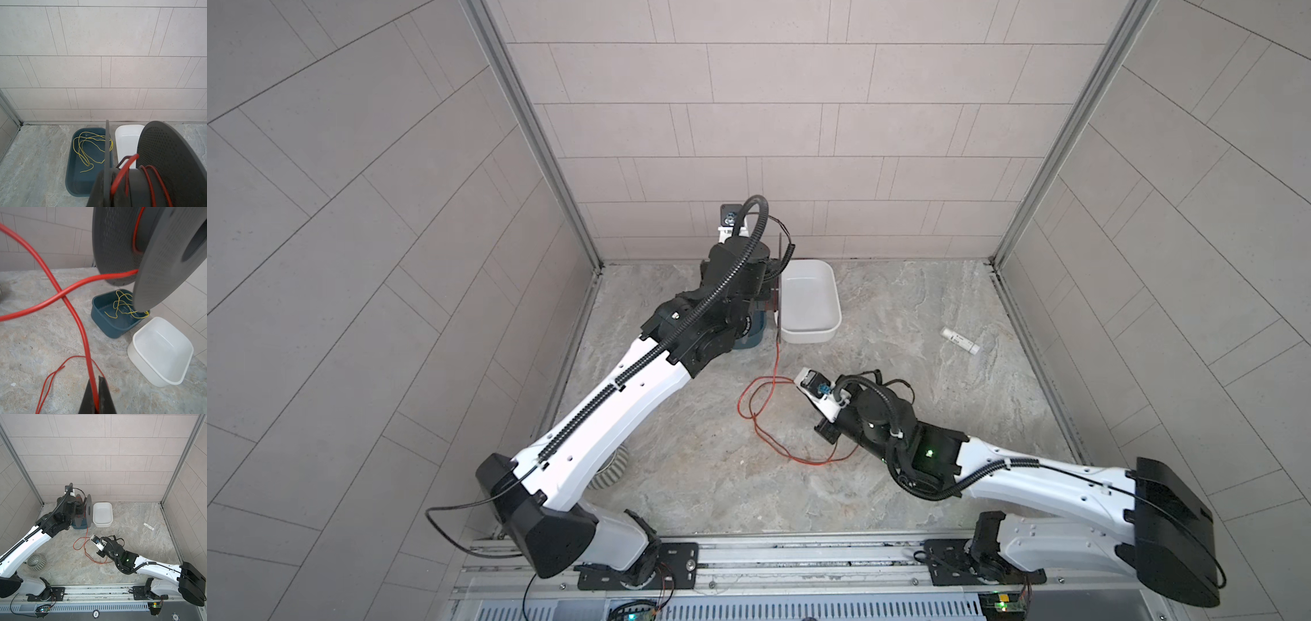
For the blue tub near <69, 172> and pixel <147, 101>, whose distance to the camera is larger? Pixel <147, 101>.
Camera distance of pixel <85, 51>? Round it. 0.43 meters.
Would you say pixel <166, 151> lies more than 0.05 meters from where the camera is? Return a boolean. True
